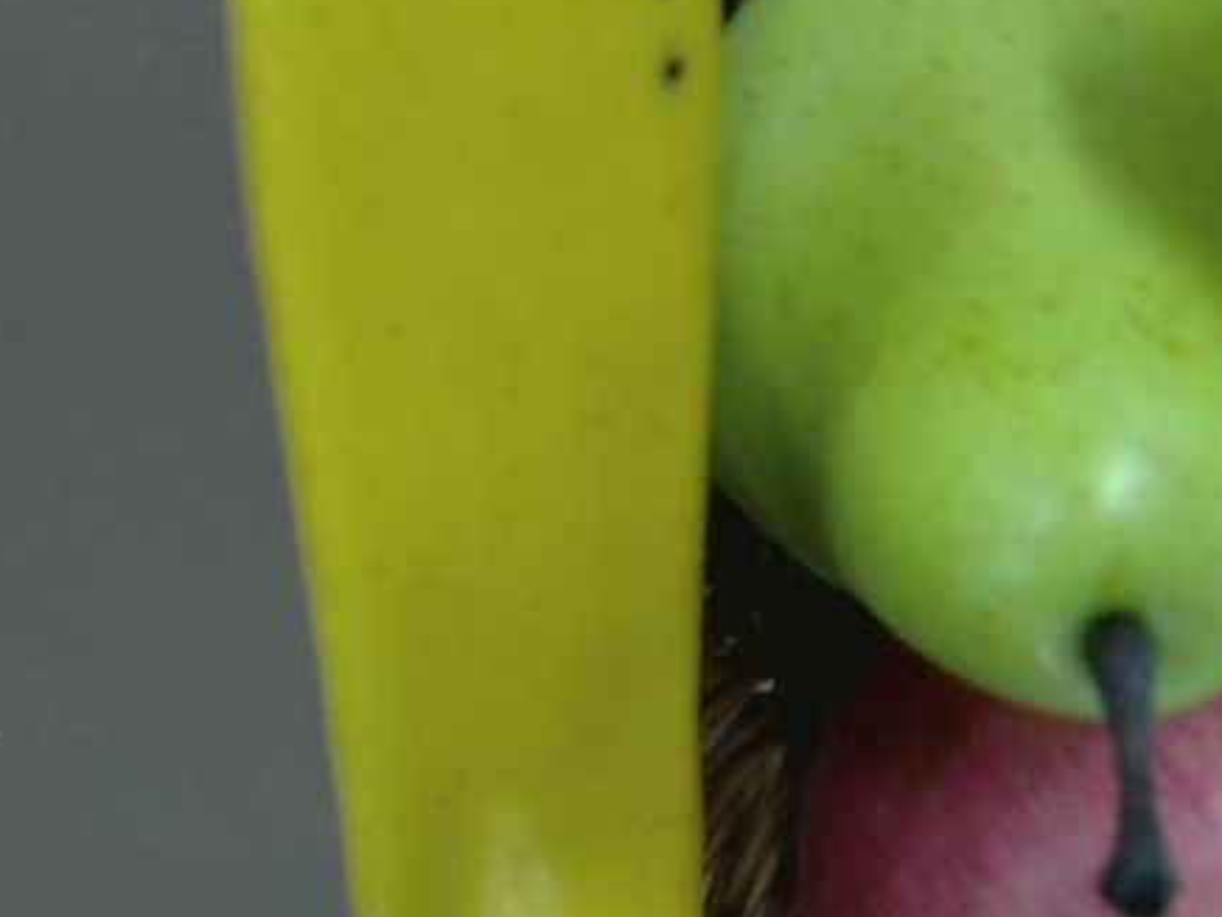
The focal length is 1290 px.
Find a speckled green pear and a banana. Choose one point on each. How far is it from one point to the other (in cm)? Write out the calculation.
Speckled green pear: pixel (1032, 382), depth: about 9.4 cm
Banana: pixel (472, 37), depth: about 9.1 cm
Offset across the image: about 4.7 cm
Depth offset = 9.4 - 9.1 = 0.3 cm
Straight-line distance = sqrt(offset across the image^2 + depth offset^2) = sqrt(4.7^2 + 0.3^2) = 4.7 cm
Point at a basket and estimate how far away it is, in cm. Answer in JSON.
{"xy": [783, 635], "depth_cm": 18.7}
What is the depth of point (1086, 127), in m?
0.100
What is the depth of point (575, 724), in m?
0.110
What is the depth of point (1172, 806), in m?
0.124
